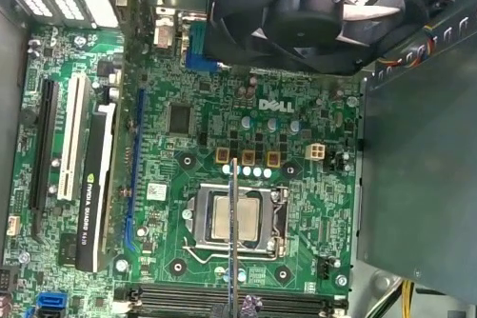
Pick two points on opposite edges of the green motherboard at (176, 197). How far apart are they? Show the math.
Physical span ≈ 24.3 cm
Edge pixels: (12, 183), (353, 212)
Span in pixels = √((353 − 12)² + (212 − 183)²) = 342 px
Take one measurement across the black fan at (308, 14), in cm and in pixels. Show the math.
Physical span ≈ 9.6 cm
Edge pixels: (208, 14), (431, 14)
Span in pixels = 431 − 208 = 223 px
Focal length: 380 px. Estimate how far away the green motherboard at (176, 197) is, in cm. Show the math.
Depth = focal length × physical span ÷ span in pixels = 380 × 24.3 ÷ 342 = 27.0 cm
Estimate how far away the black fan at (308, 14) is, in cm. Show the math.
Depth = focal length × physical span ÷ span in pixels = 380 × 9.6 ÷ 223 = 16.4 cm
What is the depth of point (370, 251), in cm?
26.7
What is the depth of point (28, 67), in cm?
26.5
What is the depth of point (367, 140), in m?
0.284
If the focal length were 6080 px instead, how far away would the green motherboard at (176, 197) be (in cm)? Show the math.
Depth = focal length × physical span ÷ span in pixels = 6080 × 24.3 ÷ 342 = 432.0 cm
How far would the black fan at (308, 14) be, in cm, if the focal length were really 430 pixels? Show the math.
Depth = focal length × physical span ÷ span in pixels = 430 × 9.6 ÷ 223 = 18.5 cm
